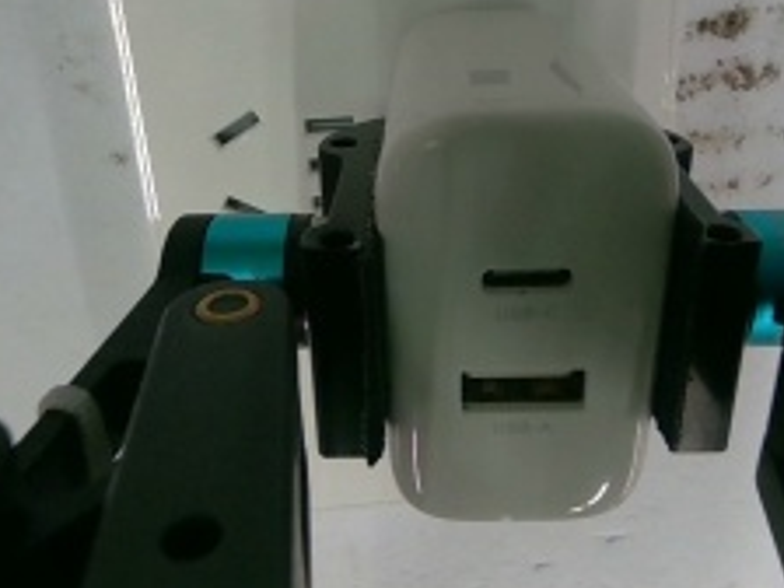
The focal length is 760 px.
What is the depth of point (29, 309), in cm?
15.4
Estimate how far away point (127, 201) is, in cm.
14.8
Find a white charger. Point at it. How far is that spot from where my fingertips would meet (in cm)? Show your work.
Where the fingertips would meet: at (482, 229), depth ~ 11.2 cm
White charger: at (530, 162), depth ~ 7.7 cm
Ahead = object depth - fingertip depth = 7.7 - 11.2 = -3.5 cm
Right of the fingertips ~ 0.2 cm
Down from the fingertips ~ -0.9 cm
Distance = sqrt(ahead**2 + right**2 + down**2) = sqrt((-3.5)**2 + 0.2**2 + (-0.9)**2) = 3.6 cm
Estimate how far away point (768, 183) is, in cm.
16.0
